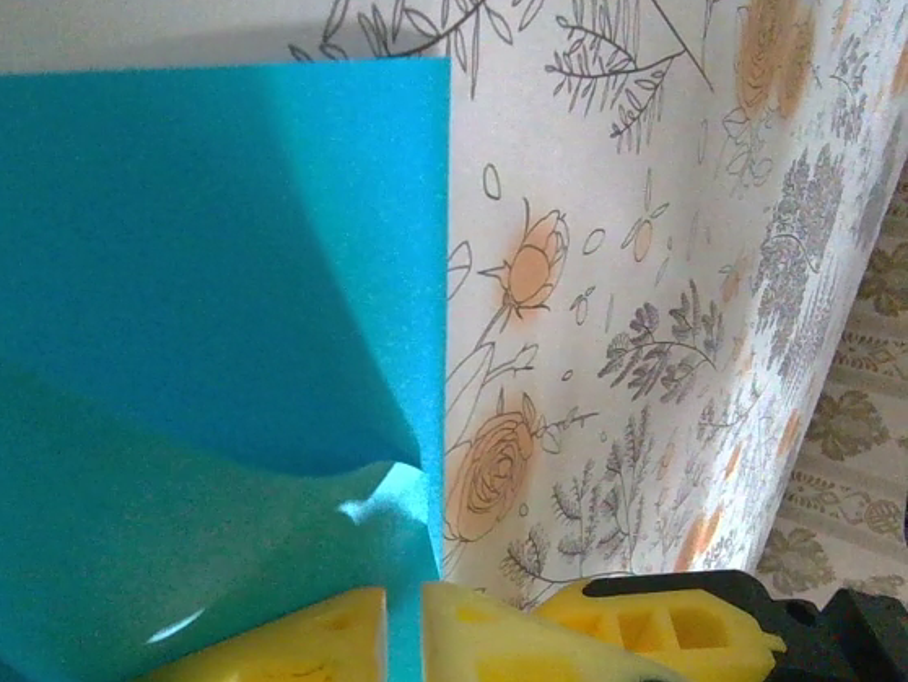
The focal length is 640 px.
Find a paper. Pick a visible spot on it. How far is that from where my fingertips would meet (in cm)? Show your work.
Where the fingertips would meet: at (405, 615), depth ≈ 9.4 cm
Paper: at (160, 318), depth ≈ 5.6 cm
Forward = object depth - fingertip depth = 5.6 - 9.4 = -3.8 cm
Right of the fingertips ≈ -2.2 cm
Down from the fingertips ≈ -4.0 cm
Total distance = √(forward² + right² + down²) = √((-3.8)² + (-2.2)² + (-4.0)²) = 5.9 cm
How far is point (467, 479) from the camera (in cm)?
11.3
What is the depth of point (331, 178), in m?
0.066
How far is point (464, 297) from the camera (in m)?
0.095
